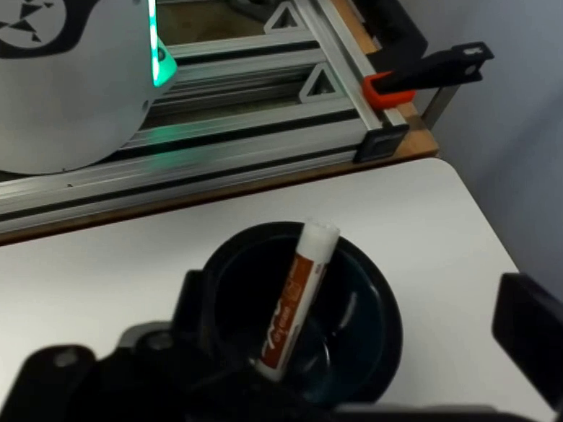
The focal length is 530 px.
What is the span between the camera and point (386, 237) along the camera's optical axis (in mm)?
405

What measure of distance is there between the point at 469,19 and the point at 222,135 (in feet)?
3.727

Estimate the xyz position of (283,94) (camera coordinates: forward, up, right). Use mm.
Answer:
(450, 98, 1)

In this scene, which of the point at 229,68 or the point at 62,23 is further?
the point at 229,68

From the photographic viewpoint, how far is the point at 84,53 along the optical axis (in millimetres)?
280

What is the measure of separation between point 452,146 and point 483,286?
112.9cm

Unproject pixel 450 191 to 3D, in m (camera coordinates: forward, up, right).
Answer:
(0.444, 0.016, 0.138)

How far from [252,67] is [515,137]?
3.325 feet

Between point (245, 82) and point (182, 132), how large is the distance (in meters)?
0.084

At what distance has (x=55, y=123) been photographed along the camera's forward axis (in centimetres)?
30.3

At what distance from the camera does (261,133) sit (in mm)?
387

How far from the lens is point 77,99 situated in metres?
0.299

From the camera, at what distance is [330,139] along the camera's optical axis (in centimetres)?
40.2

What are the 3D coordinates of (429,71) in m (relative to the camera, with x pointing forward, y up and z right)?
(0.428, 0.109, 0.116)

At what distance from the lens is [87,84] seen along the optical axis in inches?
11.65

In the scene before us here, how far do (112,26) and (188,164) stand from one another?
0.337 ft

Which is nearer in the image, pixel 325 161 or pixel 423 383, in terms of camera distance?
pixel 423 383

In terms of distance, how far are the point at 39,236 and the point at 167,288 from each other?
0.095 m

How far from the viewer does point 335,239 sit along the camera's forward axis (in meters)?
0.267

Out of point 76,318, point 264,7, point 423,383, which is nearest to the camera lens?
point 76,318

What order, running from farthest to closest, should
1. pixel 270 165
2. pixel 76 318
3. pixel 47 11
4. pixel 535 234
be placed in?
pixel 535 234 → pixel 270 165 → pixel 76 318 → pixel 47 11

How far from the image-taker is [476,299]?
392 mm
